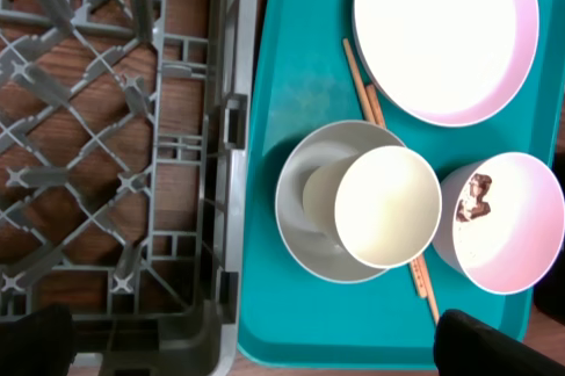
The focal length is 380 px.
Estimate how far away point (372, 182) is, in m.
0.23
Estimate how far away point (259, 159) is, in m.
0.30
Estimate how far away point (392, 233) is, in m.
0.24
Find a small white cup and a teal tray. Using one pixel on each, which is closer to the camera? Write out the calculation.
Small white cup: pixel (372, 194), depth ≈ 23.5 cm
Teal tray: pixel (318, 323), depth ≈ 32.6 cm
Comparison: 23.5 < 32.6
Answer: small white cup
